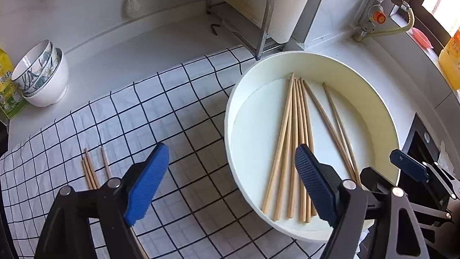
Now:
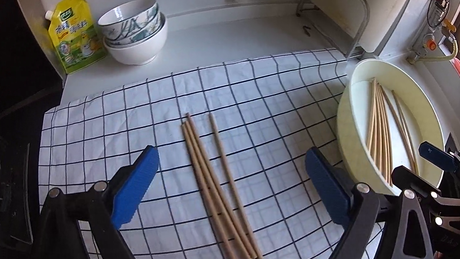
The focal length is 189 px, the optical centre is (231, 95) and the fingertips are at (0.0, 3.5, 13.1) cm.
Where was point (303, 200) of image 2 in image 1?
[196, 231]
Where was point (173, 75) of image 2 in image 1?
[71, 113]
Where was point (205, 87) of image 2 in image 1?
[97, 121]
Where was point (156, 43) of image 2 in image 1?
[59, 82]
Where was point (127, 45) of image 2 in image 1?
[33, 93]
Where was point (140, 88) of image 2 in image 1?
[52, 129]
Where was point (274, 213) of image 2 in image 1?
[166, 243]
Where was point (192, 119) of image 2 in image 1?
[88, 154]
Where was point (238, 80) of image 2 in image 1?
[125, 107]
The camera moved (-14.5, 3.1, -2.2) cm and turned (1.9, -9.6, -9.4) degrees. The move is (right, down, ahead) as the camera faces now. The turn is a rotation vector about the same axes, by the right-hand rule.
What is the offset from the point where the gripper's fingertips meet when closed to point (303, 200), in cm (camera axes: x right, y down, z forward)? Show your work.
Same point in image 1: (196, 231)
Lens distortion: too large to triangulate
Depth by eye ≈ 22.3 cm
Right of the camera ≈ 10.2 cm
Down from the camera ≈ 14.8 cm
From the fingertips = (right, down, depth) - fingertips = (10.2, 14.8, 22.3) - (0.0, 3.5, 13.1) = (10.2, 11.3, 9.2) cm
Between the fingers? no
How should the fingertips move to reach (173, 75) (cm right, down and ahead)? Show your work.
Same point in image 1: (71, 113)
Lens distortion: too large to triangulate
Depth by eye ≈ 31.4 cm
Right of the camera ≈ -10.1 cm
Down from the camera ≈ -3.4 cm
From the fingertips = (right, down, depth) - fingertips = (-10.1, -3.4, 31.4) - (0.0, 3.5, 13.1) = (-10.1, -6.9, 18.3) cm
Between the fingers? no
